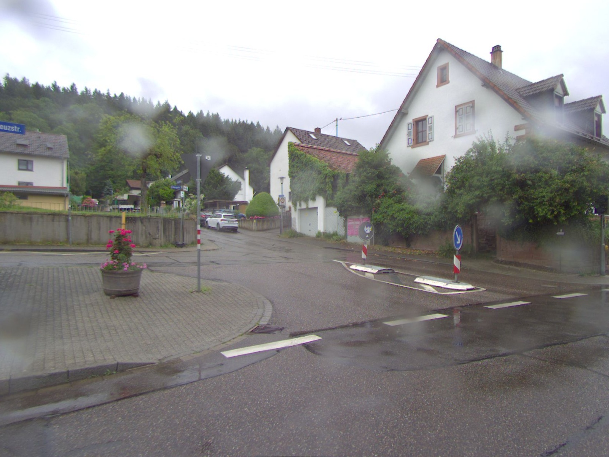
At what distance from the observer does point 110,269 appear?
281 inches

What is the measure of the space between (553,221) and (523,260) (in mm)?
1920

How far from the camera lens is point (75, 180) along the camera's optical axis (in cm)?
7355

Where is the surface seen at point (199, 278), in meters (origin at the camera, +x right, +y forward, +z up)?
(-2.39, 8.45, -1.11)

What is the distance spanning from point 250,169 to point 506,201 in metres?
61.2

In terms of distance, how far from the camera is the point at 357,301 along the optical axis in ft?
43.3

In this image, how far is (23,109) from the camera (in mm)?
5587

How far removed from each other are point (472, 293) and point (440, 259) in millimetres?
1164

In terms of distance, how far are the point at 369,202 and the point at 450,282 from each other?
11949 millimetres

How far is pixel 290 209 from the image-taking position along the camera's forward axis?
30.3 metres

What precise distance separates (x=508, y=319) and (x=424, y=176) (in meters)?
8.91

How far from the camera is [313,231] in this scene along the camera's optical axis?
28.4m

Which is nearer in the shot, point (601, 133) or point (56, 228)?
point (56, 228)

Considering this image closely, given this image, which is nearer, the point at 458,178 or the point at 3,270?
the point at 3,270

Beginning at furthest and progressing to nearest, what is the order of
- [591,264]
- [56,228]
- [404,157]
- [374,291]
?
[404,157] → [591,264] → [56,228] → [374,291]

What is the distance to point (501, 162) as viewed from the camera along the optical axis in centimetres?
1506

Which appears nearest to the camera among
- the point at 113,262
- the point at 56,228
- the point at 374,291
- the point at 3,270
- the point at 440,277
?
the point at 113,262

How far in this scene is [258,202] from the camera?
116 ft

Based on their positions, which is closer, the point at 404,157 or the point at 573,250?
the point at 573,250

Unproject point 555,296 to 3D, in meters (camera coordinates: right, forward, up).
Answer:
(9.96, 15.31, -2.62)

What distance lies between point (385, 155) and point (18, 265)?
19792 millimetres

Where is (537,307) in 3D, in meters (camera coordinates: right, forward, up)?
(9.46, 15.62, -3.11)

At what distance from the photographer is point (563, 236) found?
1503 centimetres
